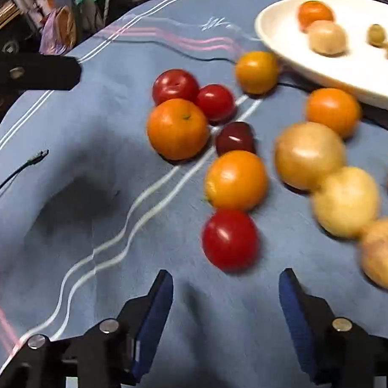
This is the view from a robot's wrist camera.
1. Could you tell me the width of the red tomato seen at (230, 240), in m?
0.031 m
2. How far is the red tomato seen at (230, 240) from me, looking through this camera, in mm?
129 mm
